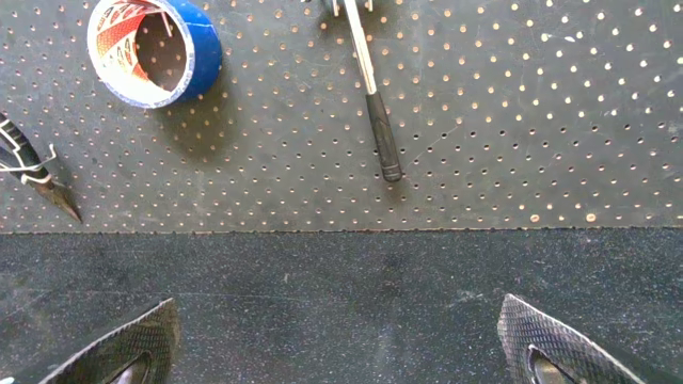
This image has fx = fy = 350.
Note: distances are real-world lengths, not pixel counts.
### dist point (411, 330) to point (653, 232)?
Roughly 258 millimeters in a straight line.

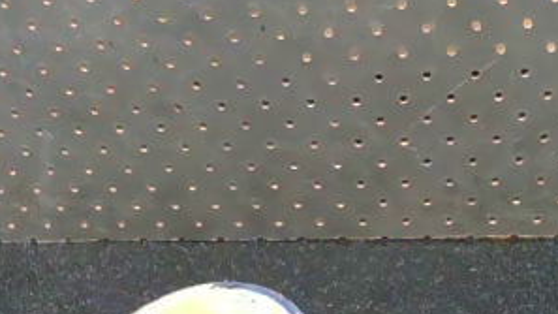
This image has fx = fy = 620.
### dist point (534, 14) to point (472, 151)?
Roughly 80 millimeters in a straight line.

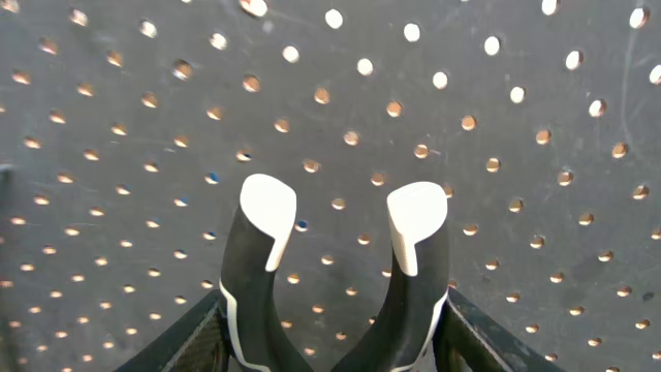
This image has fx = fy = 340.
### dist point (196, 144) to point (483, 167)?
Roughly 108 millimeters in a straight line.

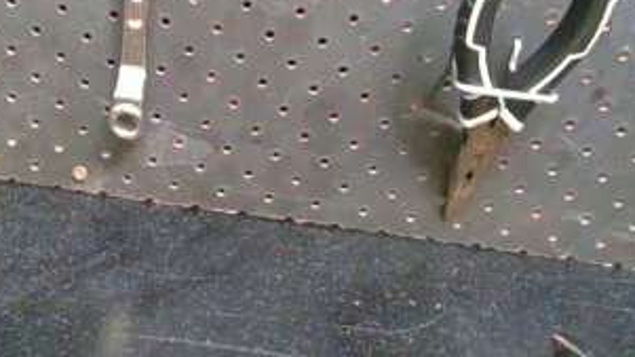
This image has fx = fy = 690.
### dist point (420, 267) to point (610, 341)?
Roughly 91 millimeters in a straight line.

